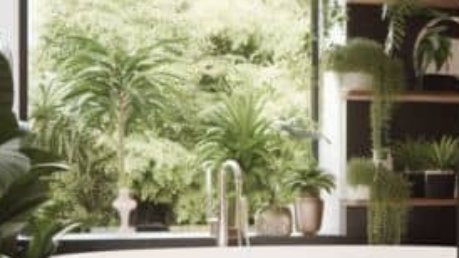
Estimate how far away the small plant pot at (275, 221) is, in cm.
516.8
